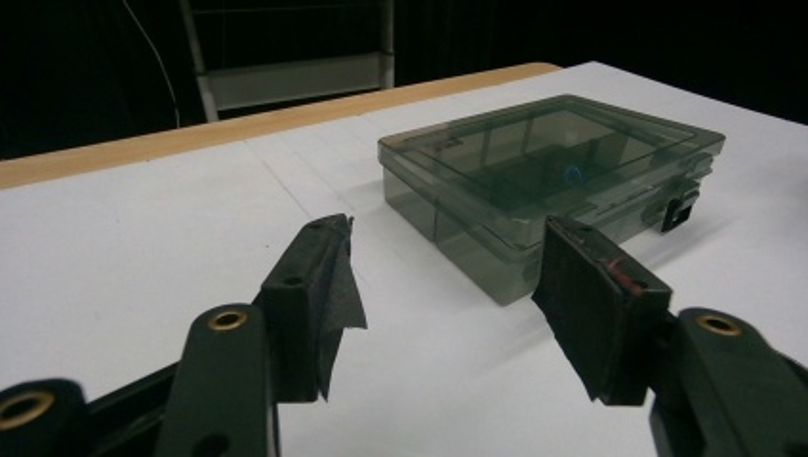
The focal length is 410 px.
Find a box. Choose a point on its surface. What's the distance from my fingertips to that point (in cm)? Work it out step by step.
Where the fingertips would meet: at (442, 252), depth ~ 11.2 cm
Box: at (565, 157), depth ~ 29.2 cm
Ahead = object depth - fingertip depth = 29.2 - 11.2 = 18.0 cm
Right of the fingertips ~ 10.5 cm
Down from the fingertips ~ -5.7 cm
Straight-line distance = sqrt(ahead**2 + right**2 + down**2) = sqrt(18.0**2 + 10.5**2 + (-5.7)**2) = 21.6 cm
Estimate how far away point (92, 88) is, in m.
1.311
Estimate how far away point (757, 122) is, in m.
0.459
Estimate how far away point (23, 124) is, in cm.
130.3
